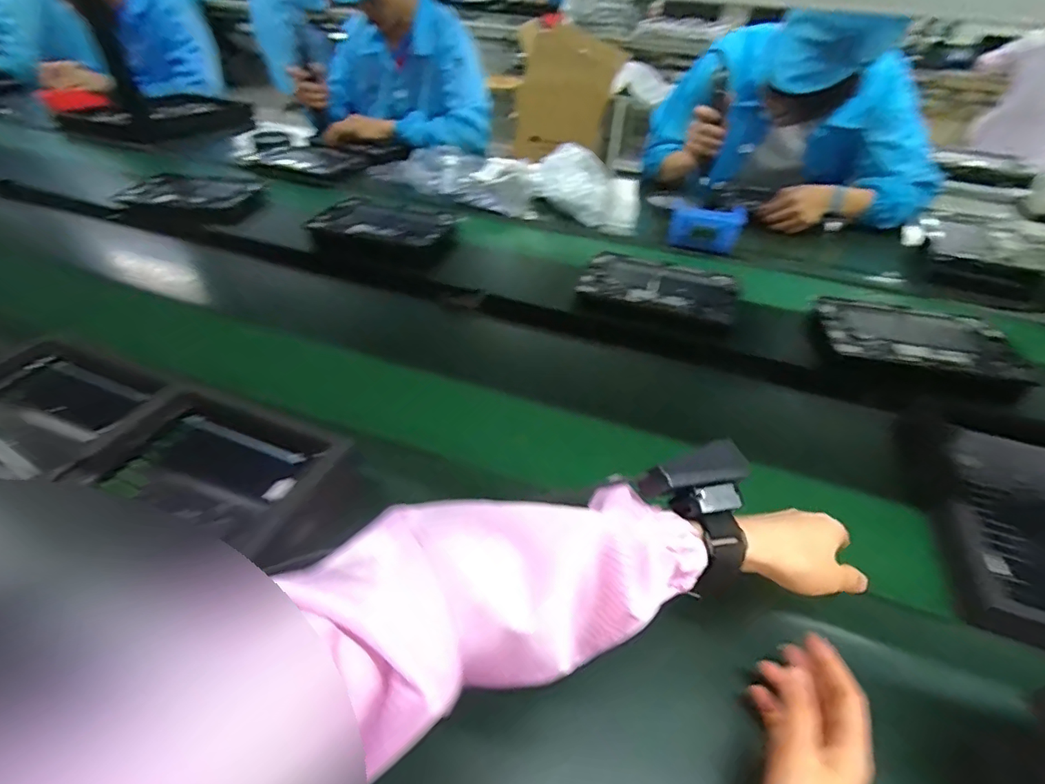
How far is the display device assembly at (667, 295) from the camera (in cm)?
85.5
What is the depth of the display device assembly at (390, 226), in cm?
102.1
